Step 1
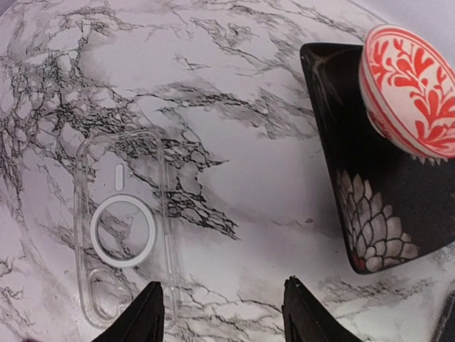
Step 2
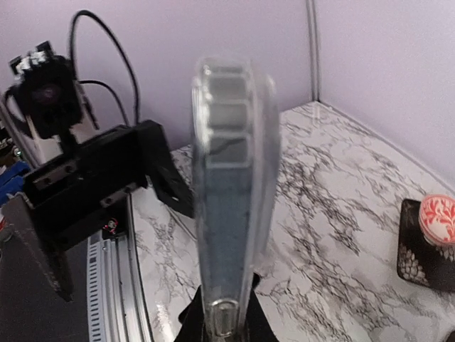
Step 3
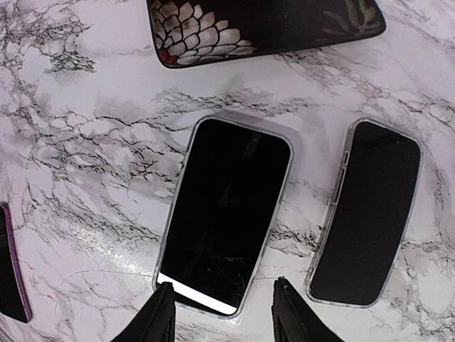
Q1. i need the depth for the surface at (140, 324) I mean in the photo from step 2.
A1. 13.9 inches.

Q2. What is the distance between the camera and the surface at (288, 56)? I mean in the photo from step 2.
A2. 30.6 inches.

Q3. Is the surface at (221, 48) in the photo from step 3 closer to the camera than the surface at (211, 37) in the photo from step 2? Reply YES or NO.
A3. YES.

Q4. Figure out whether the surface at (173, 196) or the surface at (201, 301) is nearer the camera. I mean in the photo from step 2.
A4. The surface at (201, 301).

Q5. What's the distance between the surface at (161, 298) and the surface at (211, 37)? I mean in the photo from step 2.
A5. 26.9 inches.

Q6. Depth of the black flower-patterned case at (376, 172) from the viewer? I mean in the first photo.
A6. 6.8 inches.

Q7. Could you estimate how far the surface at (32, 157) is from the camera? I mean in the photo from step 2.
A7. 24.8 inches.

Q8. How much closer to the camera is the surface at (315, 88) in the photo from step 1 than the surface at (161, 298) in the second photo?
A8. 8.4 inches.

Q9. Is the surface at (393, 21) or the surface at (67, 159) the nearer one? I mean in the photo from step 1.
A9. The surface at (67, 159).

